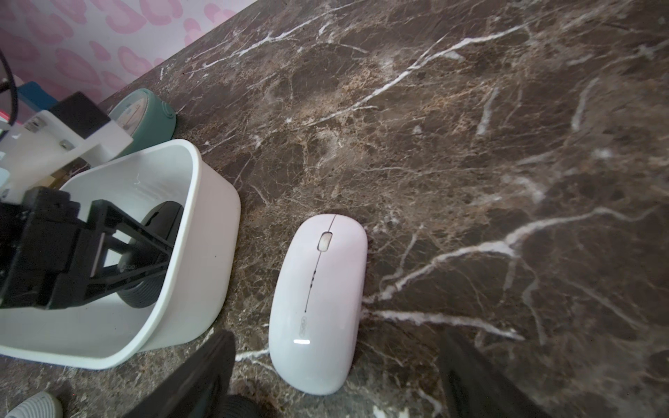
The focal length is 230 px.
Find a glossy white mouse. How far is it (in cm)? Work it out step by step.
Pixel: (317, 303)
Endpoints: (273, 296), (360, 309)
Apparent size = √((360 − 273)² + (309 − 296)²) = 88 px
Actual size ≈ 5.8 cm
Depth = focal length × actual size / apparent size = 230 × 5.8 / 88 = 15.2 cm
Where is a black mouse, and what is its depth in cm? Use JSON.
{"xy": [161, 221], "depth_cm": 23.0}
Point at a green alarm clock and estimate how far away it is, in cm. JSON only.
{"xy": [145, 115], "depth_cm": 32.0}
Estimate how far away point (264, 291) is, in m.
0.198
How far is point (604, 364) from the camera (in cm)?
11.3
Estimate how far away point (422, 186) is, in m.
0.178
